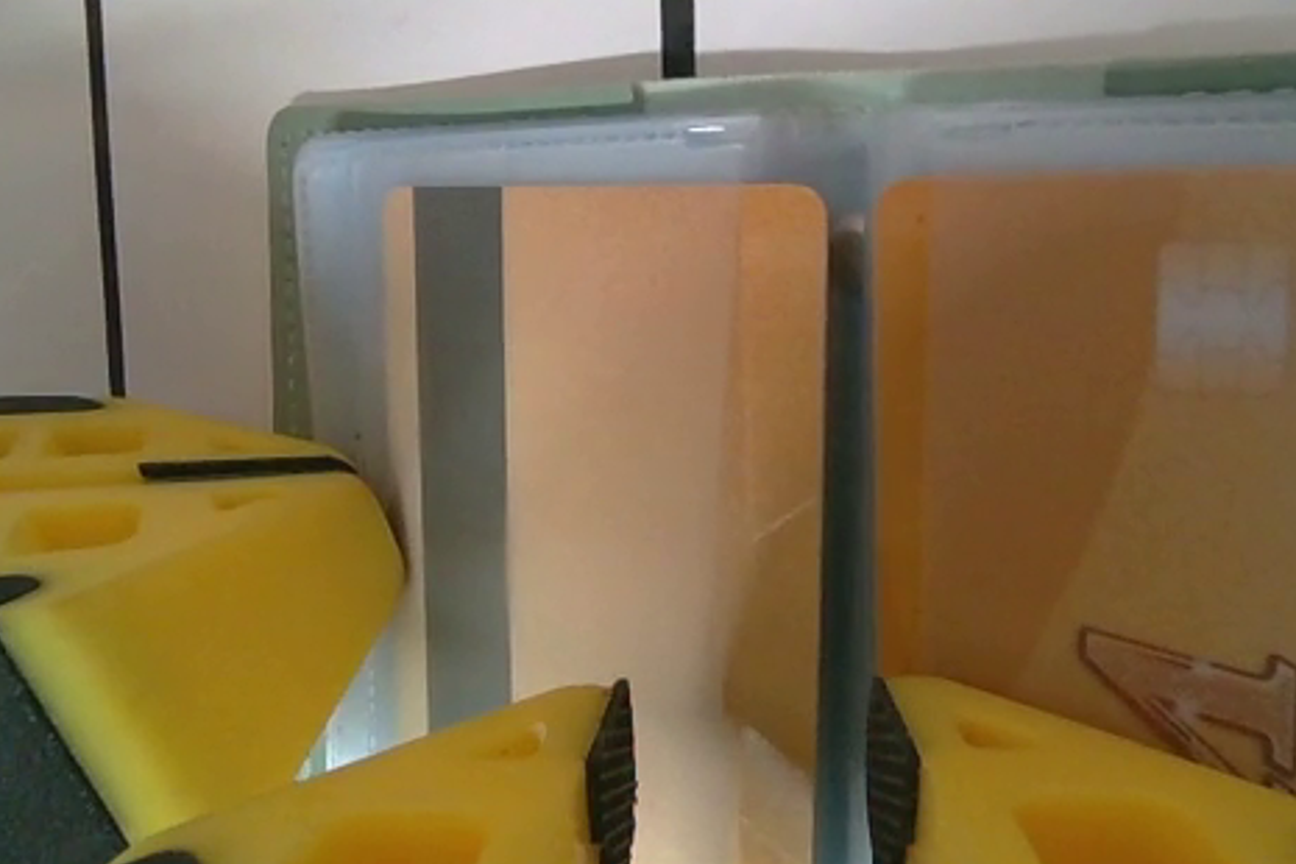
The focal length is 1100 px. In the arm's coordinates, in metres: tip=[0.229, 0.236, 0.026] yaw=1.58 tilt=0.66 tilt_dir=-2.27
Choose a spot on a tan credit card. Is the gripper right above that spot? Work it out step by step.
Tan credit card: pixel (1250, 461)
Spot straight below the gripper: (780, 717)
Gap right in the picture ≈ 0.038 m
Gap up in the picture ≈ 0.027 m
Picture right, in the arm's axes = (cos(yaw), sin(yaw)) = (cos(1.58), sin(1.58)) = (-0.009, 1.000)
Picture up, in the arm's axes = (-sin(yaw), cos(yaw)) = (-1.000, -0.009)
Move = gap right × picture right + gap up × picture up = 0.038 × (-0.009, 1.000) + 0.027 × (-1.000, -0.009) = (-0.027, 0.038) m
New position = tip + move = (0.229, 0.236) + (-0.027, 0.038) = (0.202, 0.274) m
Distance to move = √((-0.027)² + 0.038²) = 0.047 m
Lined up (within 0.02 m)? 0.047 ≥ 0.02, so no
